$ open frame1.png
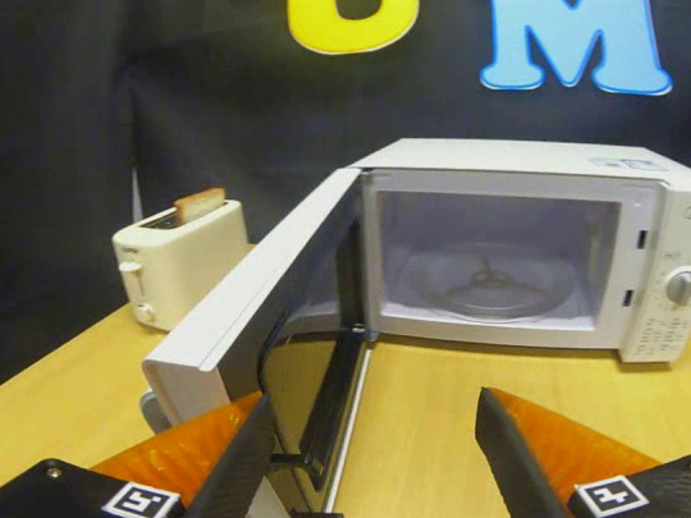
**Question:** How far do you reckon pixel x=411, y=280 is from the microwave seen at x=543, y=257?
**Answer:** It's about 20.1 centimetres.

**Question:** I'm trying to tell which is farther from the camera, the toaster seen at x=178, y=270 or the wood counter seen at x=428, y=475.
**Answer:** the toaster

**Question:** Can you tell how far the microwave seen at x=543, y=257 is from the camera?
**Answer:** 55.7 centimetres from the camera.

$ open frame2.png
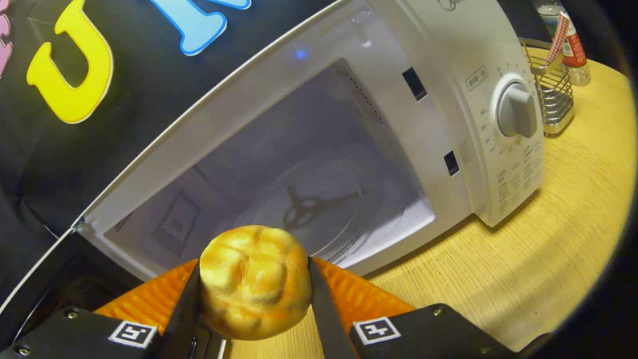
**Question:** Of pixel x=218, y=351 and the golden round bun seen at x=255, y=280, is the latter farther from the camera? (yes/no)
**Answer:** No

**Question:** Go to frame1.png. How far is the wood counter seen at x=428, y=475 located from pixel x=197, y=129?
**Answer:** Around 86.7 centimetres.

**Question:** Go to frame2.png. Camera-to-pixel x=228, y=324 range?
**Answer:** 10.3 centimetres.

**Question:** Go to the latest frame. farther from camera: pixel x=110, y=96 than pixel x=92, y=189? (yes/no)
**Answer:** No

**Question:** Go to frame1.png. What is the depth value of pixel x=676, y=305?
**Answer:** Its depth is about 32.8 centimetres.

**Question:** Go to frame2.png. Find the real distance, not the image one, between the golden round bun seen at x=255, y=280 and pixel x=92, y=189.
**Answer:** It's about 65.8 centimetres.

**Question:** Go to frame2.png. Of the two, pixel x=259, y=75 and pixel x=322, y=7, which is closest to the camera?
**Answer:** Pretty sure it's pixel x=259, y=75.

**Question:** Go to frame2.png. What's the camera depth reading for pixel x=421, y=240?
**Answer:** It's about 22.7 centimetres away.

